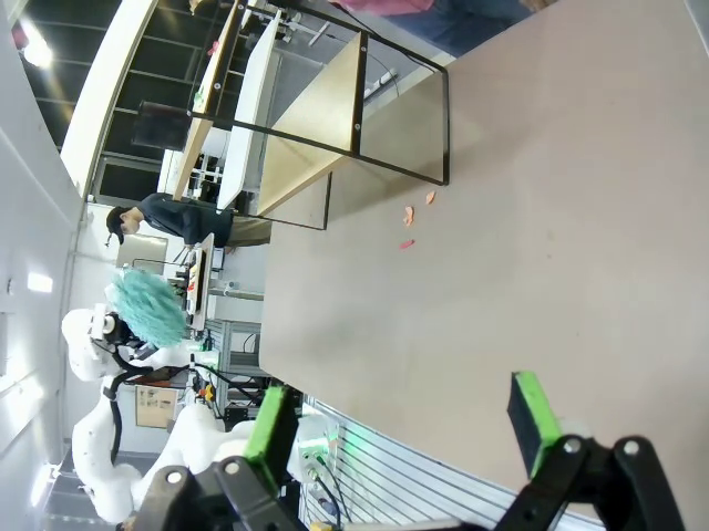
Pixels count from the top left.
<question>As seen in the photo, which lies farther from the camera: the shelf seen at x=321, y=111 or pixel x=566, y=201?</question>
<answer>the shelf seen at x=321, y=111</answer>
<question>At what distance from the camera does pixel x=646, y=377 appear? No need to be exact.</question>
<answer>11 inches</answer>
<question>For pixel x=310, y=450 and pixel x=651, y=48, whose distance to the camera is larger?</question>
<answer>pixel x=310, y=450</answer>
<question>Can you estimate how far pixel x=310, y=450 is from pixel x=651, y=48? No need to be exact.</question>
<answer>43 inches</answer>
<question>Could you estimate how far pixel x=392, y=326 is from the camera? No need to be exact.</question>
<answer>25 inches</answer>
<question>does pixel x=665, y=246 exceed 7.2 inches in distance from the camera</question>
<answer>yep</answer>
